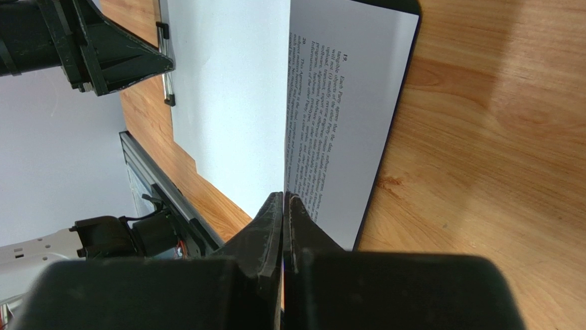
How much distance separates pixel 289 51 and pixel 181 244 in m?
0.419

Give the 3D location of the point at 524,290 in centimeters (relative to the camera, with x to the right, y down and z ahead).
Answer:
(10.0, 5.4, 14.3)

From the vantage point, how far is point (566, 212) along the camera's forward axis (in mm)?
123

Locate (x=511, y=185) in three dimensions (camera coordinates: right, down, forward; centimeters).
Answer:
(8.9, 0.8, 13.4)

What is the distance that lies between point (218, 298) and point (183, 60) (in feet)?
1.157

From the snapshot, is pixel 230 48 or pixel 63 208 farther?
pixel 63 208

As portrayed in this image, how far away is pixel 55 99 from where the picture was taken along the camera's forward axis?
0.608 metres

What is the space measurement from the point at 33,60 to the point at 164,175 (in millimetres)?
319

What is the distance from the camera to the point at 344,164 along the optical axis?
8.03 inches

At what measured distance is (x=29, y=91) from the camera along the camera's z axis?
1.894ft

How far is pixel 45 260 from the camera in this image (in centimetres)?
39.7

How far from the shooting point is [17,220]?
661 millimetres

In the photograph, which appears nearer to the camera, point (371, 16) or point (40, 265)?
point (371, 16)

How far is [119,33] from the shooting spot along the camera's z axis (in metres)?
0.298

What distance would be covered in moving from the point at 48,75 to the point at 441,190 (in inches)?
27.90

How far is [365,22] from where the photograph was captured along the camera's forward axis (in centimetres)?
16.2

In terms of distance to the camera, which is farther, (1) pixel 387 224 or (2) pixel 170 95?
(2) pixel 170 95

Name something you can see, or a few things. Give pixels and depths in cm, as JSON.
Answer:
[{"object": "plain white paper sheet", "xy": [230, 96], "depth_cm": 28.8}]
